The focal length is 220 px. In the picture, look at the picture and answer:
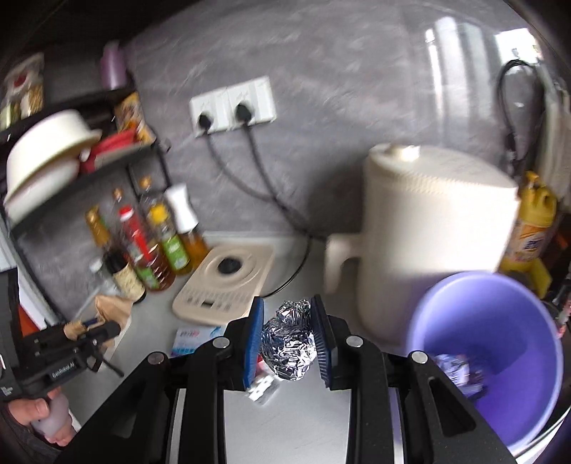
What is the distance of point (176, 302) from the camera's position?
0.396 meters

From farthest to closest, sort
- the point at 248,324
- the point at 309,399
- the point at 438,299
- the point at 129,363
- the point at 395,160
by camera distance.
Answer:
the point at 129,363
the point at 309,399
the point at 395,160
the point at 438,299
the point at 248,324

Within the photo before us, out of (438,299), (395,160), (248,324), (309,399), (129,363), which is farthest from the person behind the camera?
(129,363)

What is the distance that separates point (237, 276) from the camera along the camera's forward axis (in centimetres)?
43.9

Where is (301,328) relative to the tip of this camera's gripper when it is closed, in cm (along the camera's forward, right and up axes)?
(-0.8, 0.8, -1.2)

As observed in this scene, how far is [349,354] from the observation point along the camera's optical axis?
7.0 cm

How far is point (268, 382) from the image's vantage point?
10.13 inches

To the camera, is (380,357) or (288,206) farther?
(288,206)

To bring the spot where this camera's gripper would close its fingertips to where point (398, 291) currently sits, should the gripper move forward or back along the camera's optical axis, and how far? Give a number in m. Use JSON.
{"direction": "forward", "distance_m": 0.101}

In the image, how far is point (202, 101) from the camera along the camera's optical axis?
35.3 cm

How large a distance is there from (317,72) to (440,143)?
25.8 centimetres

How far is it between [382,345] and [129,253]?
537 millimetres

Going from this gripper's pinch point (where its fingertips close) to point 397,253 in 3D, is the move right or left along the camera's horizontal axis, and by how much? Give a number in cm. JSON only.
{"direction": "right", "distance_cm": 11.6}

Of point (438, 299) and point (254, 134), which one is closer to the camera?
point (438, 299)

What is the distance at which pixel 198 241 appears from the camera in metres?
0.507

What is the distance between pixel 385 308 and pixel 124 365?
47.6cm

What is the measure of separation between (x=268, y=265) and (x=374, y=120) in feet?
1.169

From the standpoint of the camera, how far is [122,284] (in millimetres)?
396

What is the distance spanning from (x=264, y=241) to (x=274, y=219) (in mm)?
61

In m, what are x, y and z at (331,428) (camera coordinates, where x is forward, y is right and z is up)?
(0.201, 0.058, -0.235)

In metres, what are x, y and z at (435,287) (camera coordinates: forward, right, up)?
(0.169, 0.142, -0.041)

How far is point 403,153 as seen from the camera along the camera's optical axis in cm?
20.8

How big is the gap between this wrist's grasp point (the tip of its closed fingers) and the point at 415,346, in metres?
0.102

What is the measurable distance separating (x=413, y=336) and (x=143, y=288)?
55.1cm

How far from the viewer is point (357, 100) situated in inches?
12.00

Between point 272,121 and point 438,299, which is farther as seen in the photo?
point 272,121

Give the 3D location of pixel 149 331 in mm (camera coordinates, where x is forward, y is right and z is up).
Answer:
(368, -285, -181)
